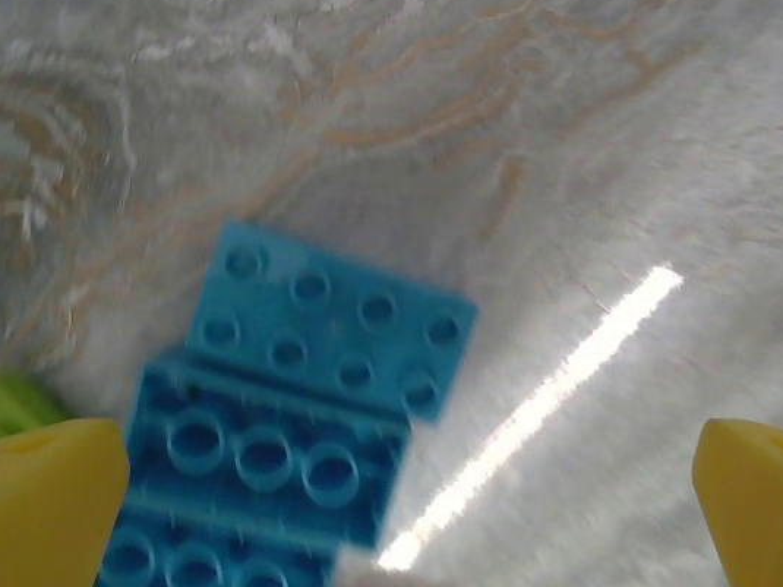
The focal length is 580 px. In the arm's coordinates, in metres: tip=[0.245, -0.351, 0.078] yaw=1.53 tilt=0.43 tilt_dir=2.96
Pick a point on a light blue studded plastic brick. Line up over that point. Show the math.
Light blue studded plastic brick: at (308, 316)
Spot straight below the gripper: (397, 380)
Error right in the image ≈ -0.021 m
Error up in the image ≈ 0.015 m
Image right, in the arm's axes = (cos(yaw), sin(yaw)) = (cos(1.53), sin(1.53)) = (0.041, 0.999)
Image up, in the arm's axes = (-sin(yaw), cos(yaw)) = (-0.999, 0.041)
Move = error right · image right + error up · image up = -0.021 · (0.041, 0.999) + 0.015 · (-0.999, 0.041) = (-0.016, -0.020) m
New position = tip + move = (0.245, -0.351) + (-0.016, -0.020) = (0.229, -0.371) m
Length of the move = √((-0.016)² + (-0.020)²) = 0.026 m
Lined up before moving (within 0.02 m)? 0.026 ≥ 0.02, so no
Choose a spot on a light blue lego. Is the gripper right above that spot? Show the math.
Light blue lego: at (154, 549)
Spot straight below the gripper: (397, 380)
Error right in the image ≈ -0.056 m
Error up in the image ≈ -0.038 m
Image right, in the arm's axes = (cos(yaw), sin(yaw)) = (cos(1.53), sin(1.53)) = (0.041, 0.999)
Image up, in the arm's axes = (-sin(yaw), cos(yaw)) = (-0.999, 0.041)
Move = error right · image right + error up · image up = -0.056 · (0.041, 0.999) + (-0.038) · (-0.999, 0.041) = (0.036, -0.058) m
New position = tip + move = (0.245, -0.351) + (0.036, -0.058) = (0.281, -0.409) m
Length of the move = √(0.036² + (-0.058)²) = 0.068 m
Lined up (within 0.02 m)? 0.068 ≥ 0.02, so no
